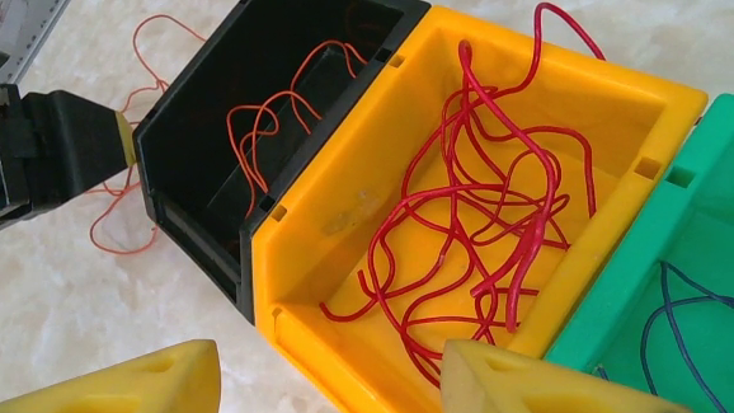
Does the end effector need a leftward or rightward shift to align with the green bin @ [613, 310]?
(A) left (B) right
B
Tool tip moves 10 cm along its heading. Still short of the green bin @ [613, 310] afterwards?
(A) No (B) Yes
A
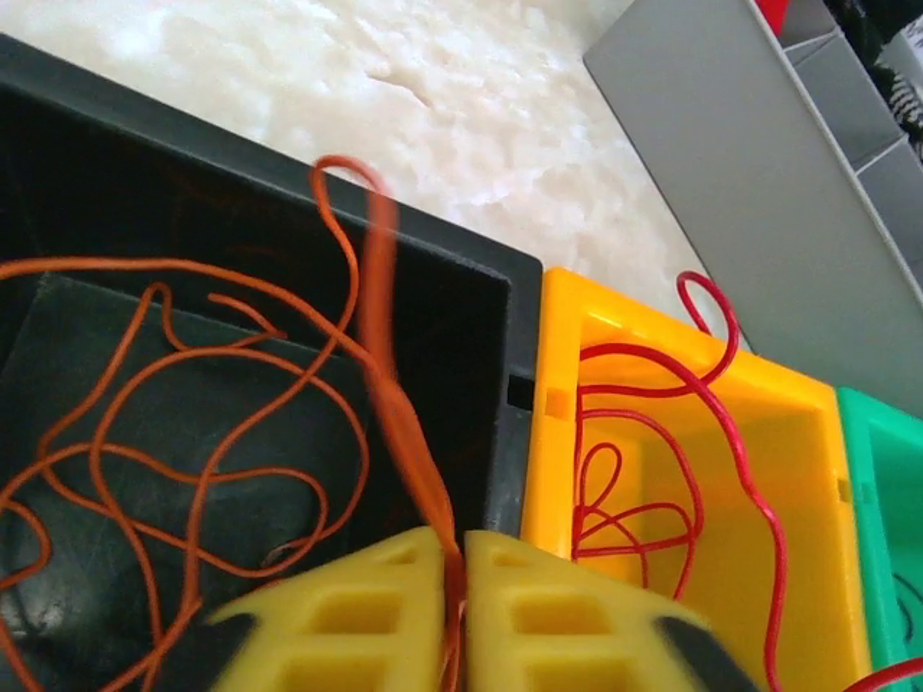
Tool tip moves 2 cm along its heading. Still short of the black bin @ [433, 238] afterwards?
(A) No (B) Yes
B
